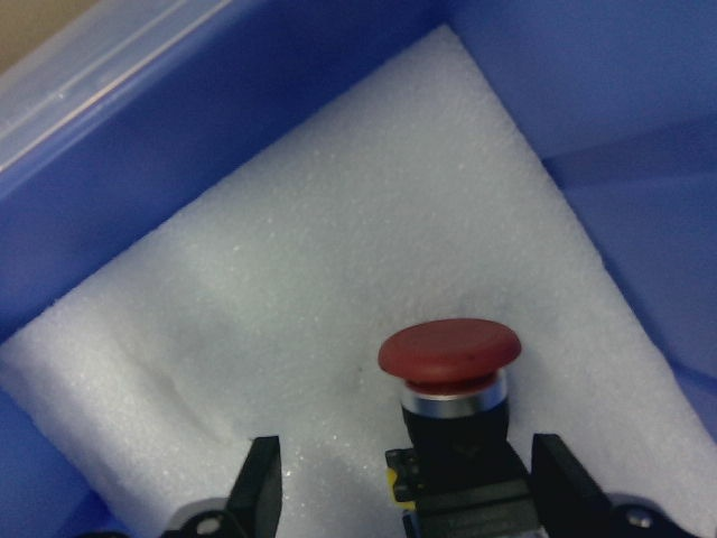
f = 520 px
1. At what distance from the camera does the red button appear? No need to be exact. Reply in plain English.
It's roughly 13 cm from the lens.
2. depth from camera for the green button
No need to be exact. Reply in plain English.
I don't see any green button in this image.
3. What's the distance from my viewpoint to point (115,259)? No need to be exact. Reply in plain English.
I'd estimate 15 cm.
